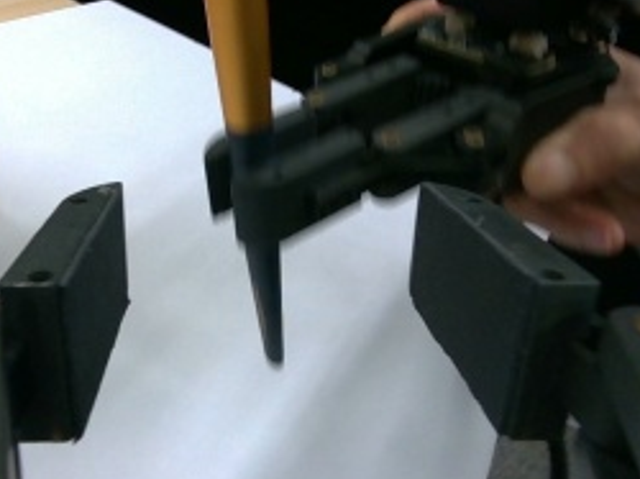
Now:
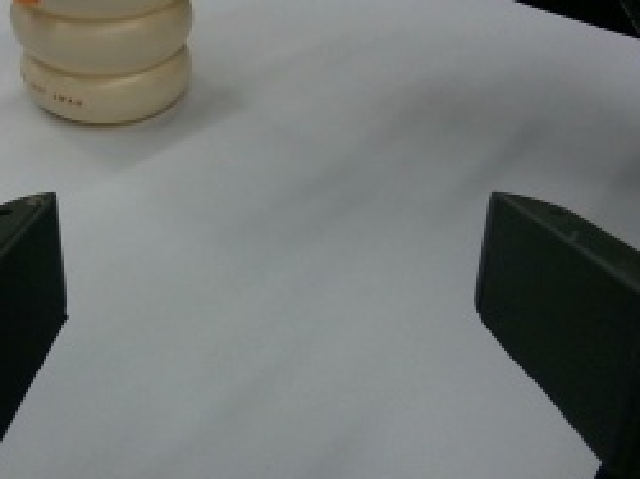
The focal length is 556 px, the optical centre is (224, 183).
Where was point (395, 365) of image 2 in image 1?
out of view
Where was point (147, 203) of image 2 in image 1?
out of view
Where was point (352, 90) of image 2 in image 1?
[179, 225]
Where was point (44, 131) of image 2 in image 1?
out of view
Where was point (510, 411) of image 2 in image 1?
out of view
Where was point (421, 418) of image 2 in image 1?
out of view
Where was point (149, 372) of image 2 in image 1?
out of view
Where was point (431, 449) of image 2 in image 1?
out of view
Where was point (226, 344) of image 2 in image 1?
out of view
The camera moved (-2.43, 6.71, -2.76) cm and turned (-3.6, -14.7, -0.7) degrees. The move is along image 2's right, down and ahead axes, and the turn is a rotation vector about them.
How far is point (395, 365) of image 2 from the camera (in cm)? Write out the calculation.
Same point in image 1: out of view, so can't triangulate
Estimated depth: about 21.4 cm
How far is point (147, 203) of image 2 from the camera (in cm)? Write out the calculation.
Same point in image 1: out of view, so can't triangulate
Estimated depth: about 27.6 cm
